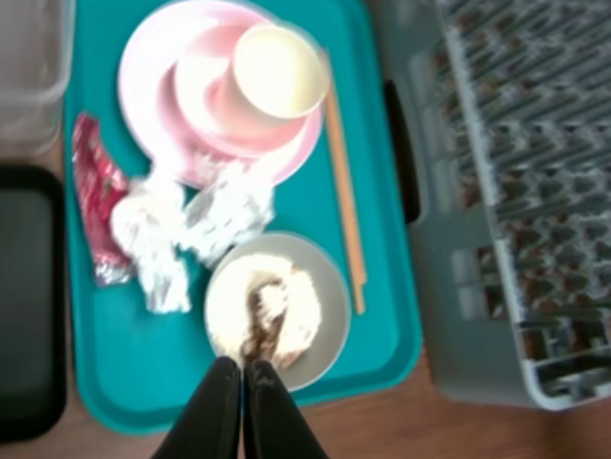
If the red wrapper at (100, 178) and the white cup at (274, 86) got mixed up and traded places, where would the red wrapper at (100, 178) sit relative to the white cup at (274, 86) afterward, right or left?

right

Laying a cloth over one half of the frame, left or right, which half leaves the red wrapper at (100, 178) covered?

left

